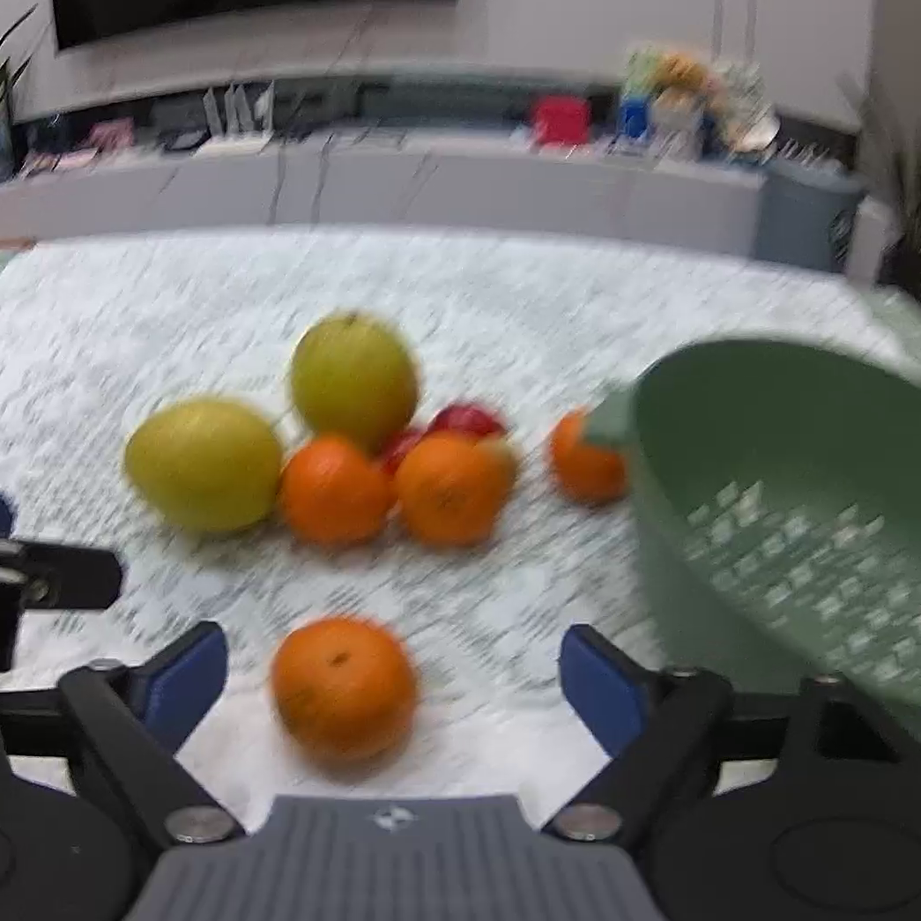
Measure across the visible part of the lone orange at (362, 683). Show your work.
Physical size ≈ 4.4 cm
Opposite edges: (281, 724), (411, 659)
Size in pixels = √((411 - 281)² + (724 - 659)²) = 145 px
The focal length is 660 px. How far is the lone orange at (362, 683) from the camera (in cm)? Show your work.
Depth = focal length · physical size / size in pixels = 660 · 4.4 / 145 = 20.0 cm
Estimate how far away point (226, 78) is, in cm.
163.0
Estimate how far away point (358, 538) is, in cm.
28.2
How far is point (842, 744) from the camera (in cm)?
7.3
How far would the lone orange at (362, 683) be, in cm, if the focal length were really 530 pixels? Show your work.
Depth = focal length · physical size / size in pixels = 530 · 4.4 / 145 = 16.1 cm
